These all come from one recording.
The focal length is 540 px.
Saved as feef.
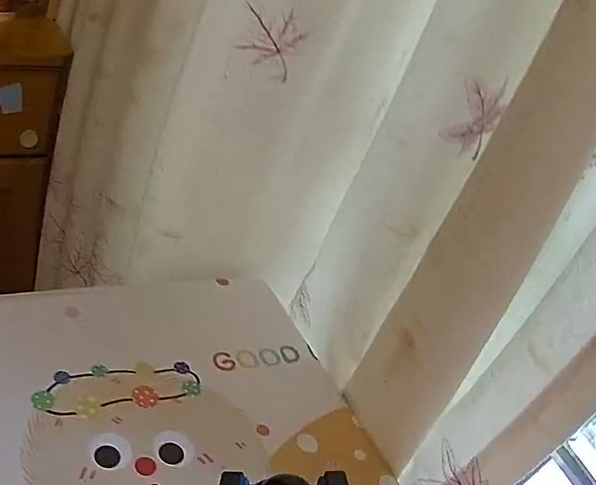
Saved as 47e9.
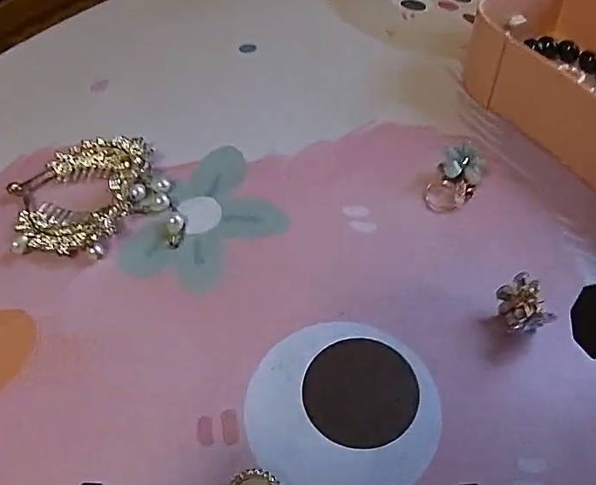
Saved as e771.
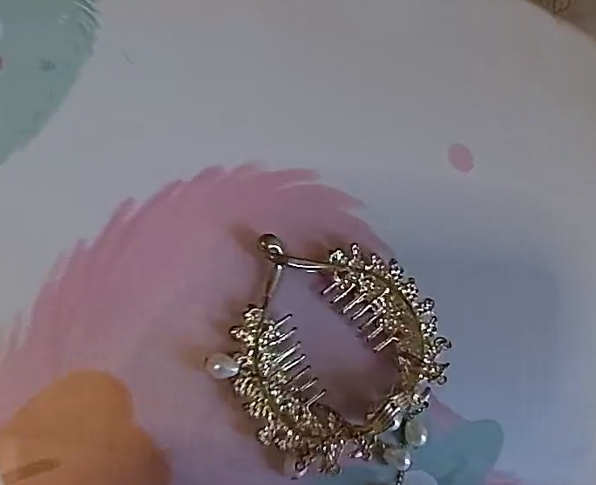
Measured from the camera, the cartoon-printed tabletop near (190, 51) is 7.2 inches away.
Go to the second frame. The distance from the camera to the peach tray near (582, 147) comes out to 9.4 inches.
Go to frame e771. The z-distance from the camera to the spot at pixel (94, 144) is 6.5 inches.
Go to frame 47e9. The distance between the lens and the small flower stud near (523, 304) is 7.4 inches.
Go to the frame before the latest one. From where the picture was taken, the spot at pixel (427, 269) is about 8.4 inches away.
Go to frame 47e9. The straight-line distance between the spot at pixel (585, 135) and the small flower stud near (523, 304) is 4.1 inches.
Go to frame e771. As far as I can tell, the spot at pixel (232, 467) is 5.9 inches from the camera.
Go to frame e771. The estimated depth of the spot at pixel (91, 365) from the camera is 5.8 inches.
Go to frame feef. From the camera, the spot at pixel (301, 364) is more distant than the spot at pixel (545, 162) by 7.3 inches.
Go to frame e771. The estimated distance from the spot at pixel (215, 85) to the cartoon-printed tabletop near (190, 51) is 0.7 inches.
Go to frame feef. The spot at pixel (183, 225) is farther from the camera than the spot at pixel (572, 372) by 8.6 inches.
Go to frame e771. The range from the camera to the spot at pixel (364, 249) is 7.1 inches.
